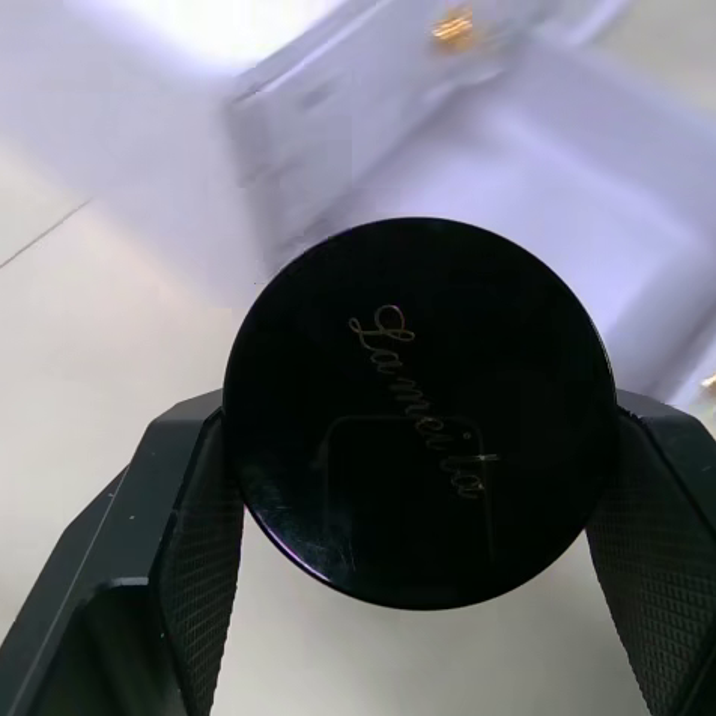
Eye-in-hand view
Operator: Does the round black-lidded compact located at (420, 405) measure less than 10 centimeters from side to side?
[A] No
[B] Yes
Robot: B
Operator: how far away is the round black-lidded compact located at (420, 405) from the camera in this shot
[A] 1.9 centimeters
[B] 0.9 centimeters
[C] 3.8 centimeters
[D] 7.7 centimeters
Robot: D
